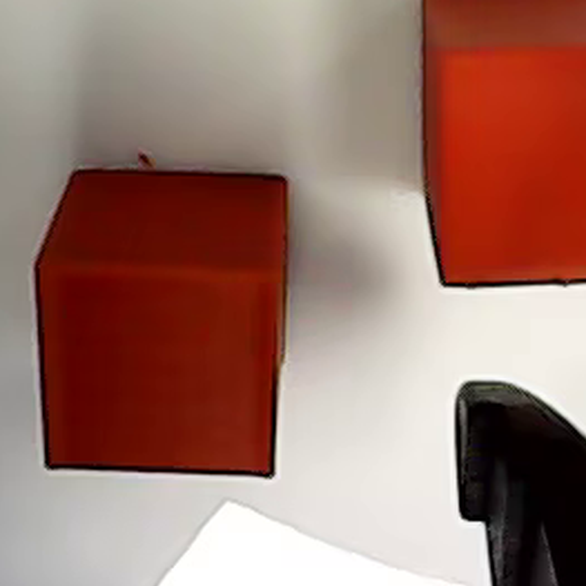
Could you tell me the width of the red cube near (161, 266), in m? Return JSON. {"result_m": 0.023}
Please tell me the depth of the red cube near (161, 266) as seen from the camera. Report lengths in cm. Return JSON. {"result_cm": 11.0}
